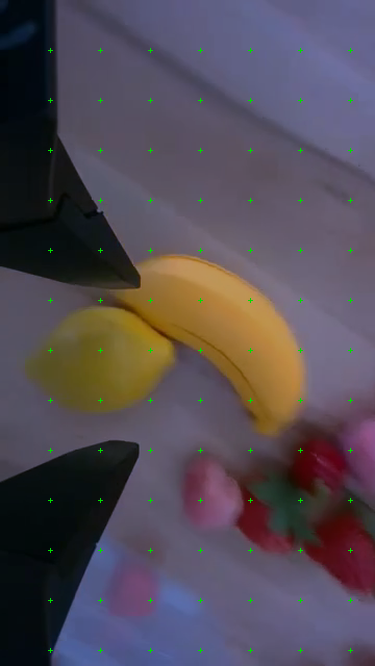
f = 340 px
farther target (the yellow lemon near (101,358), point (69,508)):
the yellow lemon near (101,358)
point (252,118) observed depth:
14.4 cm
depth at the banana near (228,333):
13.1 cm
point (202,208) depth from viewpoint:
15.1 cm
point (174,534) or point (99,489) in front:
point (99,489)
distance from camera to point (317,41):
13.8 cm
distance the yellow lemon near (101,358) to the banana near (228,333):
5.0 cm
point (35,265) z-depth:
8.2 cm
